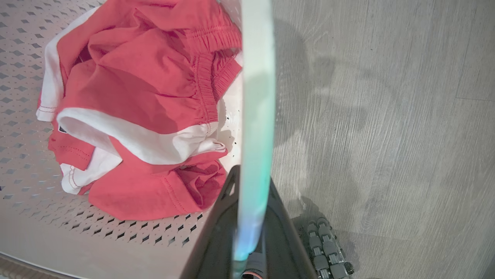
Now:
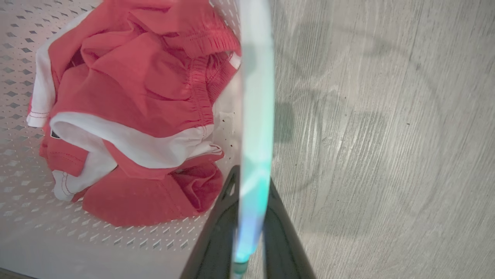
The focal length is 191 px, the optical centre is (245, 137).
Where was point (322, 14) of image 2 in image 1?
out of view
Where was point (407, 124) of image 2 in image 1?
[369, 48]
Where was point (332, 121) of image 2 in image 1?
[325, 49]
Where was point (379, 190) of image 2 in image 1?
[357, 91]
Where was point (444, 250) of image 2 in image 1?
[408, 136]
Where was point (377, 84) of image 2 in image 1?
[349, 26]
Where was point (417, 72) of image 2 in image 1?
[371, 17]
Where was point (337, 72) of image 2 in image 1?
[326, 20]
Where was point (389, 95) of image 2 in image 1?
[356, 32]
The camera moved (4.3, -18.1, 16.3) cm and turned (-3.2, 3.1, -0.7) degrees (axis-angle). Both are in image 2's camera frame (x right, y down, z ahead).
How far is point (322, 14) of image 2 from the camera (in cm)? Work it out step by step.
Same point in image 1: out of view, so can't triangulate
Depth by eye: about 19.8 cm
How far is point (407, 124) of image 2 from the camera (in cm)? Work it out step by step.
Same point in image 1: (369, 48)
Lens distortion: too large to triangulate
Depth by eye: about 21.3 cm
